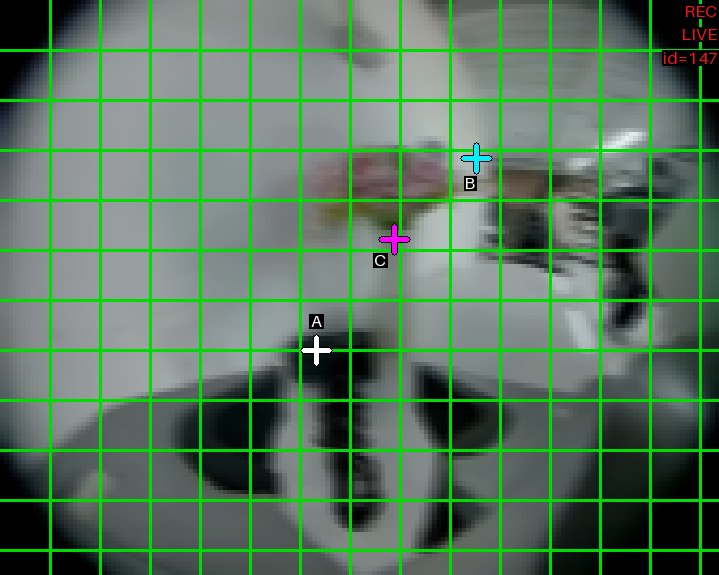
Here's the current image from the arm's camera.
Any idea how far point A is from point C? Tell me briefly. Straight-line distance, point A to point C: 0.175 meters.
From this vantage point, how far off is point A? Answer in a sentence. The camera is separated from point A by 0.208 meters.
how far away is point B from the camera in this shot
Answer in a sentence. Looking through the camera, point B is about 0.858 meters away.
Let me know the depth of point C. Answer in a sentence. Point C is at a depth of 0.207 meters.
